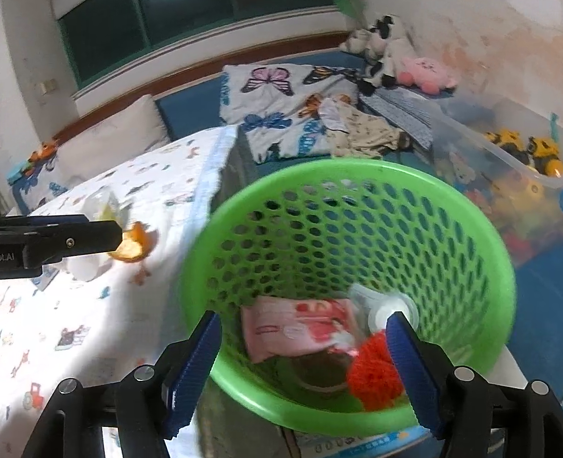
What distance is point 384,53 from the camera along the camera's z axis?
97.5cm

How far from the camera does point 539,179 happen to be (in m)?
0.317

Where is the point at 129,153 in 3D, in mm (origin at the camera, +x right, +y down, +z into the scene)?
(-679, -339, 1119)

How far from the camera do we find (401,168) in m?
0.283

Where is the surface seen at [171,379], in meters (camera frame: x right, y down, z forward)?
(-0.033, 0.044, 0.072)

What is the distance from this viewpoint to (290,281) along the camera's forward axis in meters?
0.375

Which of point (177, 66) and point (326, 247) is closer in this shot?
point (326, 247)

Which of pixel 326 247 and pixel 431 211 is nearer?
pixel 431 211

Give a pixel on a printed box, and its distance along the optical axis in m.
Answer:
(362, 448), 0.276 m

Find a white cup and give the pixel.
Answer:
(387, 311)

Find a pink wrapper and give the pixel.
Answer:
[301,328]

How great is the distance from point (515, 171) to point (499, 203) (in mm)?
86

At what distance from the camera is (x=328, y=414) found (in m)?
0.129

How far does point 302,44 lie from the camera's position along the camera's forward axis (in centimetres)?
134.2

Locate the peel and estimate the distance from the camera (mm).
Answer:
[134,244], 278 mm

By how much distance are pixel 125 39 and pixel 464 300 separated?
241.1cm

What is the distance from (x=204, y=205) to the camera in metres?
0.333

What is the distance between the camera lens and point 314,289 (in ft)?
1.334

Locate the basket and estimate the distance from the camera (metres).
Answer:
[348,193], 0.323 metres

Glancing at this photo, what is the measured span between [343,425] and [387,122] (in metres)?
1.074

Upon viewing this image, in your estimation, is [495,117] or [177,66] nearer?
[495,117]

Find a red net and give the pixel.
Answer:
(371, 374)

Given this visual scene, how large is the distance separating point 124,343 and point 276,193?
21.1cm
